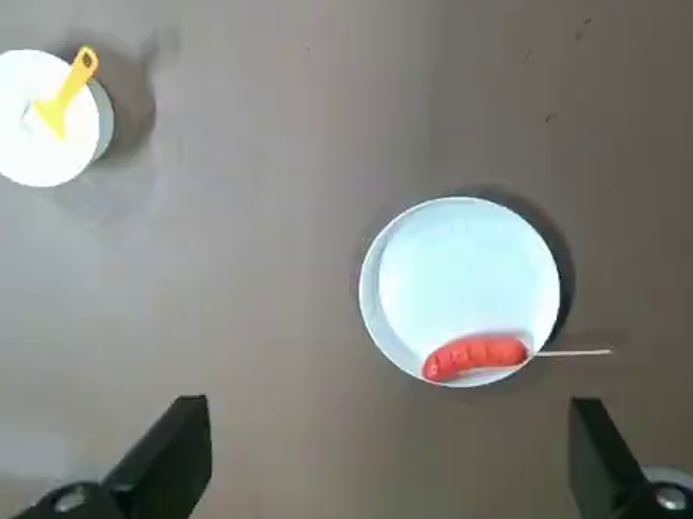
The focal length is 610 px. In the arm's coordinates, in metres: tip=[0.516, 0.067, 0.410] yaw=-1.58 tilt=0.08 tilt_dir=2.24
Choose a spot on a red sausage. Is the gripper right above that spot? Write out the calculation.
Red sausage: pixel (474, 356)
Spot straight below the gripper: (446, 176)
Error right in the picture ≈ 0.025 m
Error up in the picture ≈ -0.163 m
Picture right, in the arm's axes = (cos(yaw), sin(yaw)) = (cos(-1.58), sin(-1.58)) = (-0.009, -1.000)
Picture up, in the arm's axes = (-sin(yaw), cos(yaw)) = (1.000, -0.009)
Move = error right × picture right + error up × picture up = 0.025 × (-0.009, -1.000) + (-0.163) × (1.000, -0.009) = (-0.163, -0.024) m
Target = tip + move = (0.516, 0.067) + (-0.163, -0.024) = (0.353, 0.043) m
Length of the move = √((-0.163)² + (-0.024)²) = 0.165 m
Lined up (within 0.02 m)? 0.165 ≥ 0.02, so no
